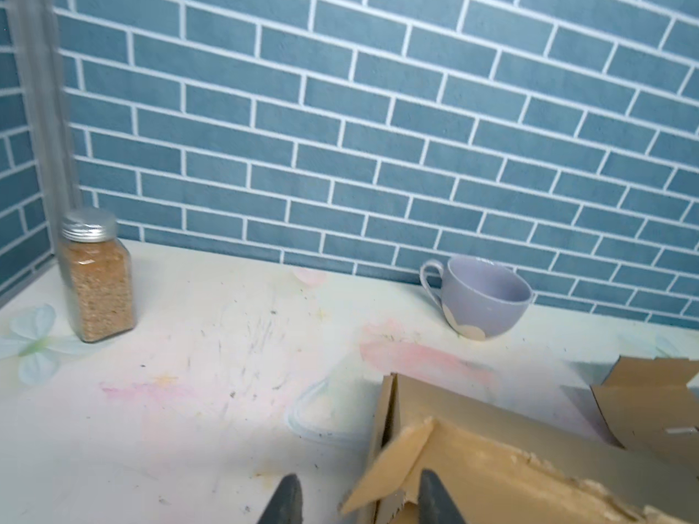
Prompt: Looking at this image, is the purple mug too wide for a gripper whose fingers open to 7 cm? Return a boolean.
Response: true

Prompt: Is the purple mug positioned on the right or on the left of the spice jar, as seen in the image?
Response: right

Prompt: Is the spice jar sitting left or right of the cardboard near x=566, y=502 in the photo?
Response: left

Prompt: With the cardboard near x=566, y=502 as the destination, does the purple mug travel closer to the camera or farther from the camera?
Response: closer

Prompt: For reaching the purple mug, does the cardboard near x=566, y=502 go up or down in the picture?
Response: up

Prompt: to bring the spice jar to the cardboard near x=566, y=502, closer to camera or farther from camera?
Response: closer

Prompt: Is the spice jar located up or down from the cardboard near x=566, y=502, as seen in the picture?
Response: up

